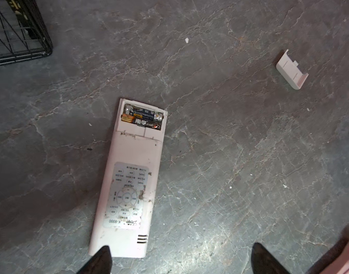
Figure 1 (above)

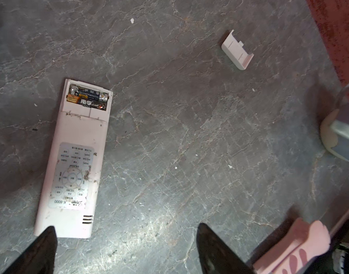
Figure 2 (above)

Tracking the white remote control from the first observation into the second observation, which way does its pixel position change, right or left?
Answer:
left
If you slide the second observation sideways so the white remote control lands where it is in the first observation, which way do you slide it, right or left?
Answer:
right
